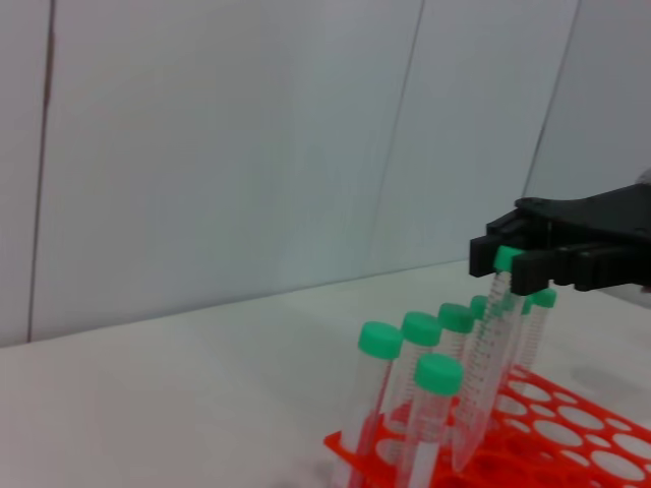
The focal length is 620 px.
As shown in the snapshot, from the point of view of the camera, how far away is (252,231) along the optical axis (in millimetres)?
584

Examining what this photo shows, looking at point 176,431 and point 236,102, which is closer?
point 176,431

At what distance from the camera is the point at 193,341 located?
50.5 centimetres

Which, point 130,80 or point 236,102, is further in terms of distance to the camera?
point 236,102

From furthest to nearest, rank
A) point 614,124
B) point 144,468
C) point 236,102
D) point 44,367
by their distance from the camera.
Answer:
point 614,124 → point 236,102 → point 44,367 → point 144,468

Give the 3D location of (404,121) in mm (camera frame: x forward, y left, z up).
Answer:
(691, -95, 140)

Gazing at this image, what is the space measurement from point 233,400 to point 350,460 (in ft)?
0.490

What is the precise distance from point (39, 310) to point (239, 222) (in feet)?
0.608

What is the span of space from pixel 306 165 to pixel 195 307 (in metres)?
0.173

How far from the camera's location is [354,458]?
308mm

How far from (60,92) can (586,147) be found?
0.746m

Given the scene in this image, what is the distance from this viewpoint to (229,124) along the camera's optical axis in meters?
0.521

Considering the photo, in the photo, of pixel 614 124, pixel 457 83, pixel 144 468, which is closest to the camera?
pixel 144 468

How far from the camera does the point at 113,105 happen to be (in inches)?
17.49

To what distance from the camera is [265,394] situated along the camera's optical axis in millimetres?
450

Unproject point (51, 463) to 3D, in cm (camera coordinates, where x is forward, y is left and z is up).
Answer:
(33.8, 14.4, -11.7)

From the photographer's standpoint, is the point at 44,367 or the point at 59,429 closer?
the point at 59,429

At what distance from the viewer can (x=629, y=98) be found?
0.867m

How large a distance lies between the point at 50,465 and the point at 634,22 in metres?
0.884

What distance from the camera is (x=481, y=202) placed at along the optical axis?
888 mm

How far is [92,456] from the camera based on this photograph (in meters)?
0.349

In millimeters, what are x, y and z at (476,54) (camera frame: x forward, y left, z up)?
(746, -189, 230)

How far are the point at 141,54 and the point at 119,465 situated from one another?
278 millimetres
